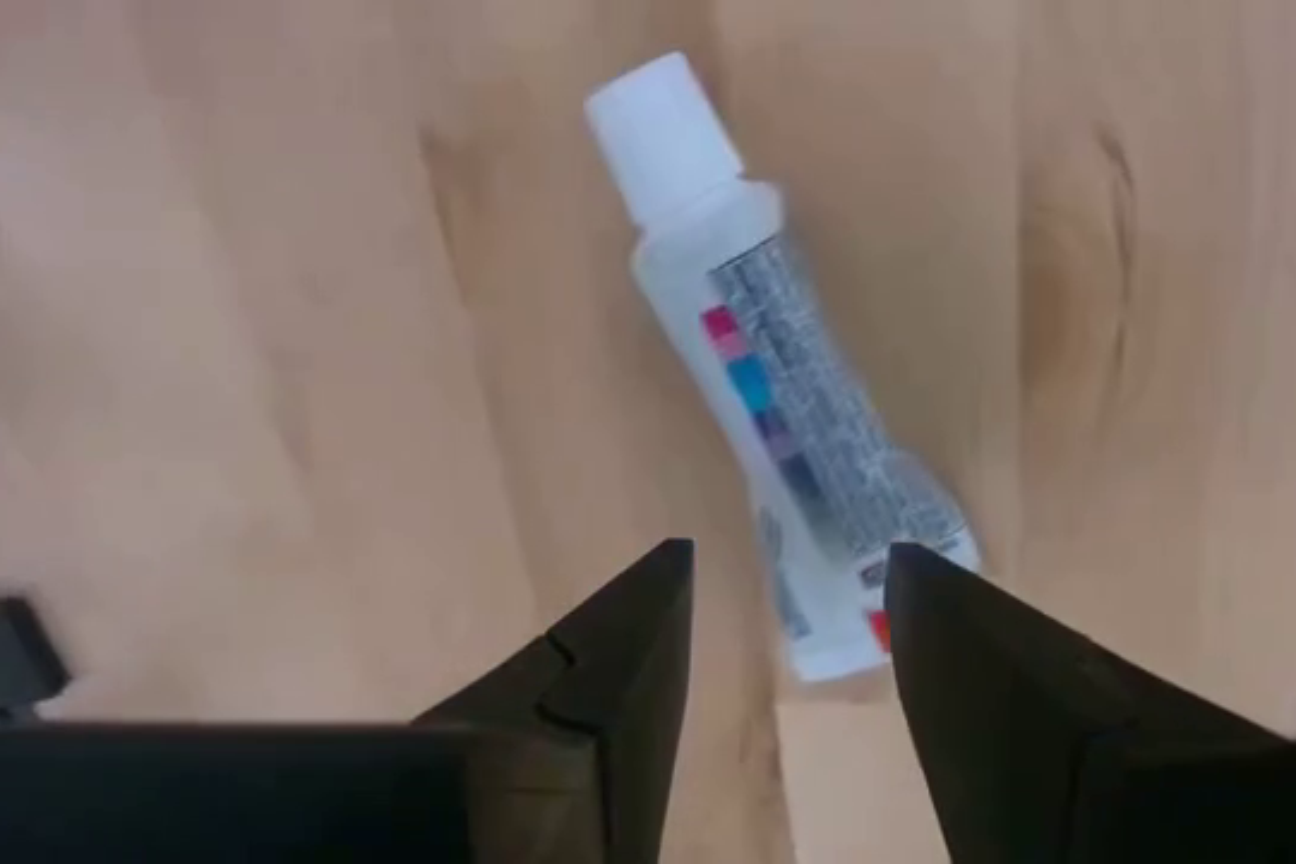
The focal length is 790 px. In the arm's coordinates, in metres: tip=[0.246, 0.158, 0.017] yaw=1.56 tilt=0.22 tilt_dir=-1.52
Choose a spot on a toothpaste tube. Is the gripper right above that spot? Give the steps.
Toothpaste tube: at (769, 394)
Spot straight below the gripper: (817, 524)
Gap right in the picture ≈ -0.008 m
Gap up in the picture ≈ 0.021 m
Picture right, in the arm's axes = (cos(yaw), sin(yaw)) = (cos(1.56), sin(1.56)) = (0.011, 1.000)
Picture up, in the arm's axes = (-sin(yaw), cos(yaw)) = (-1.000, 0.011)
Move = gap right × picture right + gap up × picture up = -0.008 × (0.011, 1.000) + 0.021 × (-1.000, 0.011) = (-0.021, -0.008) m
Goal = tip + move = (0.246, 0.158) + (-0.021, -0.008) = (0.225, 0.150) m
Distance to move = √((-0.021)² + (-0.008)²) = 0.022 m
Lined up (within 0.02 m)? 0.022 ≥ 0.02, so no
